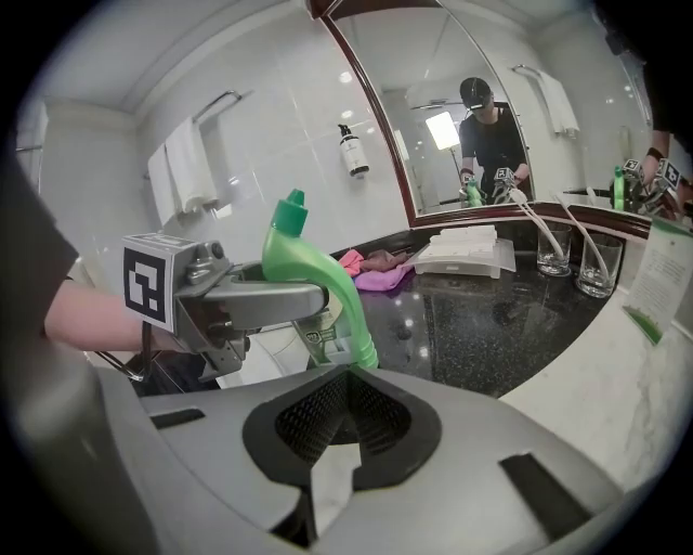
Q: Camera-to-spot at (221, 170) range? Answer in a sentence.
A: It's about 46.8 centimetres away.
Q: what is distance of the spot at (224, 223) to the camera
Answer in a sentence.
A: The depth is 54.7 centimetres.
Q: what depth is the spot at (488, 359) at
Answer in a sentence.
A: The depth is 15.7 centimetres.
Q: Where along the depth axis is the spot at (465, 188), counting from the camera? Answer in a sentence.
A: The camera is 39.3 centimetres from the spot at (465, 188).
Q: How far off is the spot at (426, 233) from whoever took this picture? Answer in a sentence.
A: The depth is 52.2 centimetres.
